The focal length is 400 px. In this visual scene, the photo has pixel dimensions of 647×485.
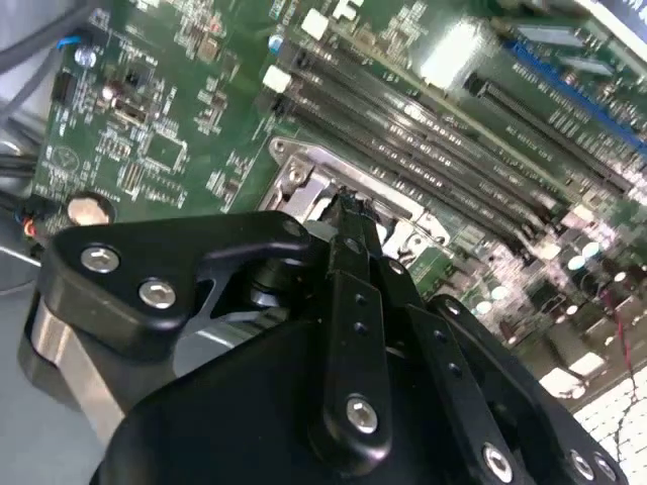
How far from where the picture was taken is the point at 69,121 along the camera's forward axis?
0.179 metres

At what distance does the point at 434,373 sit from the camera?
80mm

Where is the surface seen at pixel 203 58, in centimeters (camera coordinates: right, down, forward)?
(-4.8, -7.5, 16.4)

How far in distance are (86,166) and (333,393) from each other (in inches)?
7.11

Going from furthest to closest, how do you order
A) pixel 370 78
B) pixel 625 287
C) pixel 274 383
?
pixel 625 287 → pixel 370 78 → pixel 274 383

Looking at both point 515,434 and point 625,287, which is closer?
point 515,434

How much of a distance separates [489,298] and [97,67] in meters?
0.223

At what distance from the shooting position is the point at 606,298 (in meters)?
0.216

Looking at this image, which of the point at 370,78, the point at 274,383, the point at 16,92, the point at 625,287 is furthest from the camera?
the point at 625,287

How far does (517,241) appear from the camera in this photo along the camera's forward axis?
20.0cm

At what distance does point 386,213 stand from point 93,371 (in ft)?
0.499

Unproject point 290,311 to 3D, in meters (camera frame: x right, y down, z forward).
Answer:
(-0.009, 0.020, 0.111)

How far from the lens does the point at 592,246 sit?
0.199m

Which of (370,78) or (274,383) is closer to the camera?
(274,383)

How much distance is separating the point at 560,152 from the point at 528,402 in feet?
0.414

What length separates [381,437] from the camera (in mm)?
61

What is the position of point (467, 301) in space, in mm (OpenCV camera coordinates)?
(83, 35, 227)

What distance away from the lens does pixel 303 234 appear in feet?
0.365

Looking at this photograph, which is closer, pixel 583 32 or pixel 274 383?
pixel 274 383

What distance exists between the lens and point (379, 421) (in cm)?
6.3

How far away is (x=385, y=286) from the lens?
4.41 inches
